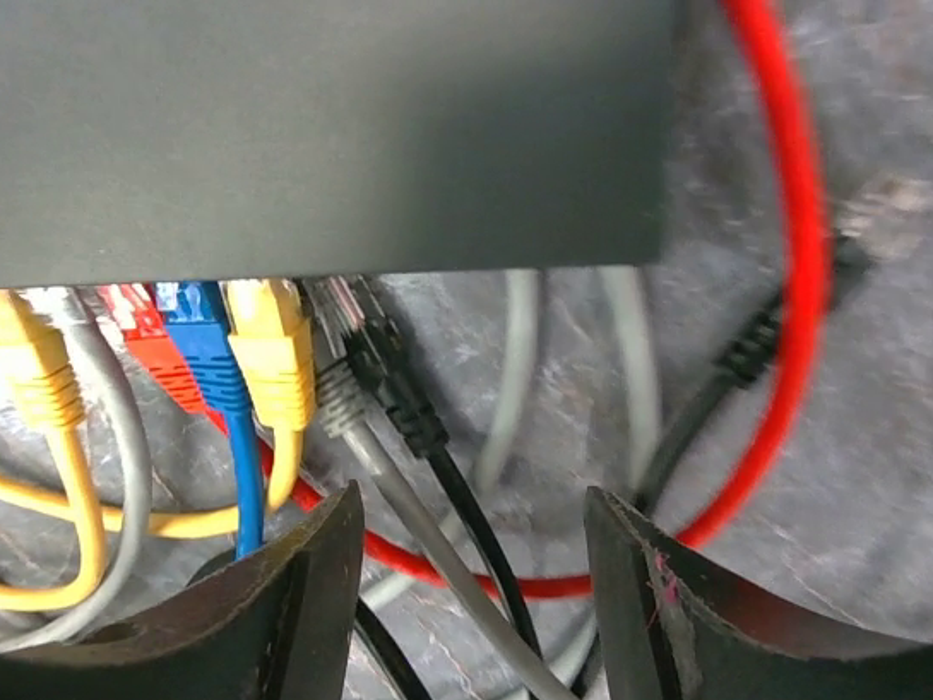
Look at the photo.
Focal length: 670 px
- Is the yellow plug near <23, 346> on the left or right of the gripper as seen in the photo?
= left
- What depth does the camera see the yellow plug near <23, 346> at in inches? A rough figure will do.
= 5
